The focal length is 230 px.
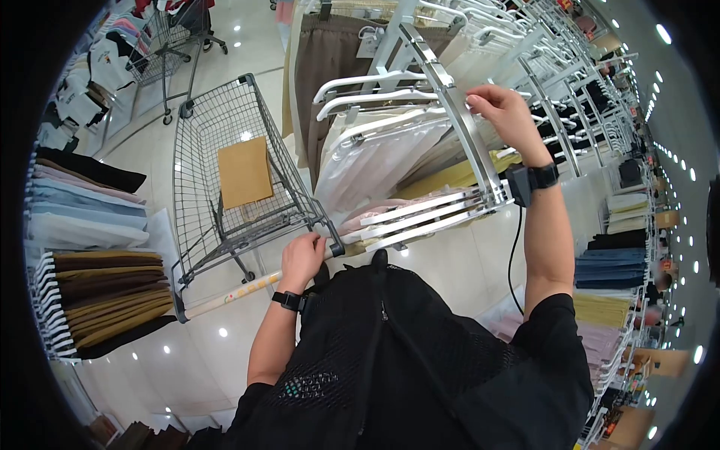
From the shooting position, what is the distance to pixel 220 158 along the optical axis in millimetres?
888

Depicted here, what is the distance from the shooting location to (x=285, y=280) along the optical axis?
0.46 m

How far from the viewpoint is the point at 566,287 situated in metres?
0.28

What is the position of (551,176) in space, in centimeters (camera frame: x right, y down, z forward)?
(27.1, -8.4, 27.1)

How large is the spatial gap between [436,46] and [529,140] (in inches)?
14.59

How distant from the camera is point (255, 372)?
338mm

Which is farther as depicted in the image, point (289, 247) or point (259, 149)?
point (259, 149)

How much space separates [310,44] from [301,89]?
0.540 feet

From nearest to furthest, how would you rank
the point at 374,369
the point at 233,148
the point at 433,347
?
the point at 374,369 → the point at 433,347 → the point at 233,148

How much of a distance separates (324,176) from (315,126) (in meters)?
0.13

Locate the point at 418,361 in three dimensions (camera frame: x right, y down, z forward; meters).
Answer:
(0.047, 0.141, 0.216)

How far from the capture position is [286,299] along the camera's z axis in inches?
16.82

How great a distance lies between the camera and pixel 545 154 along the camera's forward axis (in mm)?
269

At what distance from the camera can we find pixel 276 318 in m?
0.40

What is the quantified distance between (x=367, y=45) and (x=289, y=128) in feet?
2.28

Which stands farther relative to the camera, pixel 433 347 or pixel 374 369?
pixel 433 347

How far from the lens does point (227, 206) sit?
91.6 cm

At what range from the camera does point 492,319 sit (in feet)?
5.38

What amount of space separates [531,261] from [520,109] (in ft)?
0.87

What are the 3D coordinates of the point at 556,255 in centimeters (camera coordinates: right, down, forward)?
(29.1, 4.0, 28.3)

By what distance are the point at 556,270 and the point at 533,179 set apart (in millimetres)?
156

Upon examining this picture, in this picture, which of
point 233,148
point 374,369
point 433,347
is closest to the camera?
point 374,369

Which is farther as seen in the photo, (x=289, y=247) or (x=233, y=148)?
(x=233, y=148)
